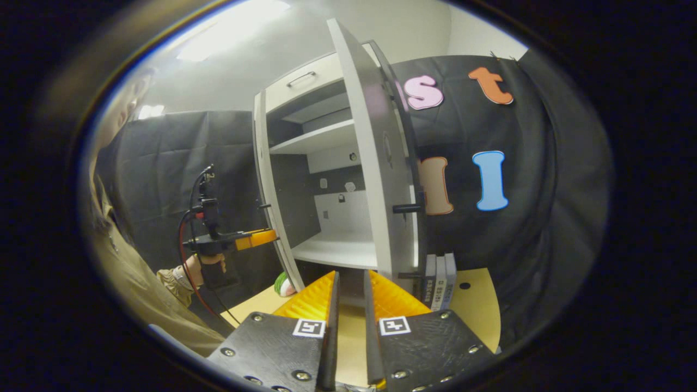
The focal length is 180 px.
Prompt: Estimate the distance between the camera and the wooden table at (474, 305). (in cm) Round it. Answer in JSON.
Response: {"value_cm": 42}

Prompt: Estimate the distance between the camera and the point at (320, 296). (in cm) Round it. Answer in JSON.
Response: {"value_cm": 10}

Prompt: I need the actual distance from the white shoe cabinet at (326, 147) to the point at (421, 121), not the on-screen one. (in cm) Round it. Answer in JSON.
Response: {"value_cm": 44}

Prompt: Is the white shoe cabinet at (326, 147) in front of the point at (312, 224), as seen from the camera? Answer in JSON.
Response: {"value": true}

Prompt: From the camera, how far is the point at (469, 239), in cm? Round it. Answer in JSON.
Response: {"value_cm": 63}

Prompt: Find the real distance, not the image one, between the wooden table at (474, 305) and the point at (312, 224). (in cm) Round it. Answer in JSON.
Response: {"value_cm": 76}

